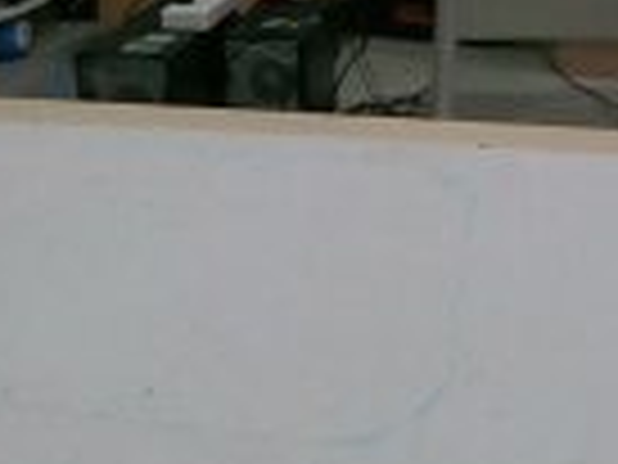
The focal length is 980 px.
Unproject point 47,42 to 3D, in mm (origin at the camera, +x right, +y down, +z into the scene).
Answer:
(-815, -586, 3026)

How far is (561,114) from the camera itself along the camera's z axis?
2330 mm

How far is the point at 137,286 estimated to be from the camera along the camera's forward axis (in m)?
0.30

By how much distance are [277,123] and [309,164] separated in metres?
0.05

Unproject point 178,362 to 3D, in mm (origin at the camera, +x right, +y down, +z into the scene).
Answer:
(-36, 36, 266)

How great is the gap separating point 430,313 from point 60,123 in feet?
0.74

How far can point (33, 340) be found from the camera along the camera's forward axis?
0.28 meters

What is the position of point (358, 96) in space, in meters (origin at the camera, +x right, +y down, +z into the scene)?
(0.110, -0.309, 2.293)

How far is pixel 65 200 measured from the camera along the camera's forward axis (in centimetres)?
36.6

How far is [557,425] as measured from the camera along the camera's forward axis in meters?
0.24

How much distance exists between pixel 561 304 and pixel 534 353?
30mm

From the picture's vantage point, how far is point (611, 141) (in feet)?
1.36

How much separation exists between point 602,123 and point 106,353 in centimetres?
213.3

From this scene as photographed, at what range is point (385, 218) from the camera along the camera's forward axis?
0.35 meters

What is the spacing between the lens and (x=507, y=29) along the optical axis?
6.199ft

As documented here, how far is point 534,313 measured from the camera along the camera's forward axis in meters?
0.29
